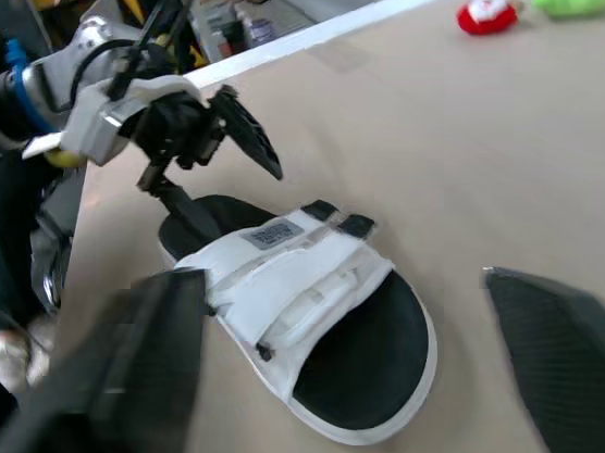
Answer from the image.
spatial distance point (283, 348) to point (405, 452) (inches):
3.0
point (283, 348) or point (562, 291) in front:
point (562, 291)
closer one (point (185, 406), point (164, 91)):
point (185, 406)
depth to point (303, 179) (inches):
15.9
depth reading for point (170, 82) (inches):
11.9
